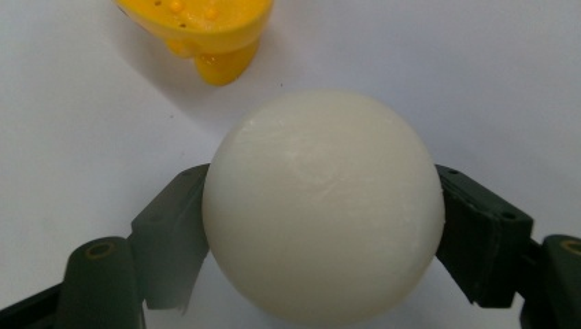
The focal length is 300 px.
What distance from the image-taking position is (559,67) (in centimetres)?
16.5

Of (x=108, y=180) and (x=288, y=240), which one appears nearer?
(x=288, y=240)

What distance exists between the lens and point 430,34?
17.8cm

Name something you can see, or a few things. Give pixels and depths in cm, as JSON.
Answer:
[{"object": "white ball", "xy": [322, 206], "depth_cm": 6.9}]

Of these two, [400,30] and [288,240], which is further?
[400,30]

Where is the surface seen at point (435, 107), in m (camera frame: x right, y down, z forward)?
(0.081, -0.032, 0.164)

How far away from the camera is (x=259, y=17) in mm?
132

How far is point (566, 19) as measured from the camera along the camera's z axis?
0.568 ft

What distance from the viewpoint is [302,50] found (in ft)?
0.594

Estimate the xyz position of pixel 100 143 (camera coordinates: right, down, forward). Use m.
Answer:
(-0.111, -0.013, 0.174)

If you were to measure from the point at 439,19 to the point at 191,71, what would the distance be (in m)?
0.155

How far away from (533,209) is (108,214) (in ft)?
0.720

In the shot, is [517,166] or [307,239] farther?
[517,166]

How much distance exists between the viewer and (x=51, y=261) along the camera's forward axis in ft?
0.516

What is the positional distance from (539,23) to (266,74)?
163mm

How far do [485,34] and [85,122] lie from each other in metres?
0.245

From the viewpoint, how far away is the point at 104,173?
0.552ft

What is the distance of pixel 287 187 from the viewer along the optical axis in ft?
0.232
